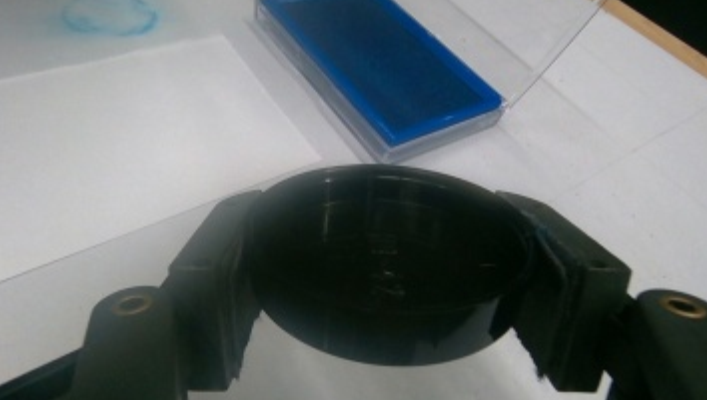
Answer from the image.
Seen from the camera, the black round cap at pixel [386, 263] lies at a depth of 87 millimetres.
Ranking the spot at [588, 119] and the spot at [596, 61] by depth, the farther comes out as the spot at [596, 61].
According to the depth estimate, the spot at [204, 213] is 177 millimetres from the camera.
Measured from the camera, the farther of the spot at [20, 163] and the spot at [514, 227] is the spot at [20, 163].
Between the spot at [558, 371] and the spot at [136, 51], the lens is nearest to the spot at [558, 371].
